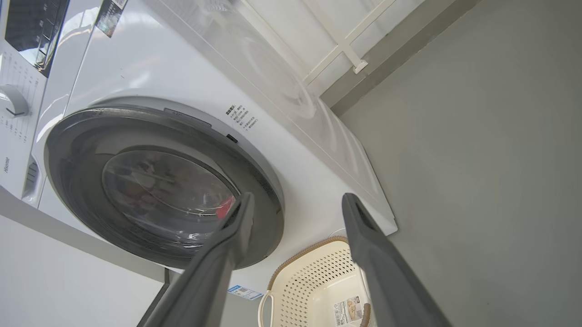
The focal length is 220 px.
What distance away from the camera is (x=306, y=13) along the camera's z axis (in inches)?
39.77

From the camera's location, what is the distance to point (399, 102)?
83.2cm

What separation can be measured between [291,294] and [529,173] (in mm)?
597

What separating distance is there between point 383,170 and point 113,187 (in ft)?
2.37

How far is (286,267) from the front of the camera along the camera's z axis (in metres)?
0.60

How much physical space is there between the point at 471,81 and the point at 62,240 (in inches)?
85.09

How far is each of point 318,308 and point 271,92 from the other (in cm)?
55.8

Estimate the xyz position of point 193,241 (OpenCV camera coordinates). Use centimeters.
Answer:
(-24.7, 20.2, 57.6)

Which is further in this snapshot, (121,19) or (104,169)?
(104,169)

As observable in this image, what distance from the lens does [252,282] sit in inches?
27.69

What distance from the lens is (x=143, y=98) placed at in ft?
1.16

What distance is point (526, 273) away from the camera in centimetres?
33.3

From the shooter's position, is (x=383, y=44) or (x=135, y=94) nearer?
(x=135, y=94)

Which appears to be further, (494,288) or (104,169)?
(104,169)

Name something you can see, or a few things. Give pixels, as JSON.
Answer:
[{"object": "dial", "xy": [13, 102]}]

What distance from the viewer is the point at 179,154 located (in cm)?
37.7

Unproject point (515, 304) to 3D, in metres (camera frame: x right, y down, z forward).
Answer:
(0.352, 0.218, 0.323)

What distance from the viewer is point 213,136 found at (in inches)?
13.23
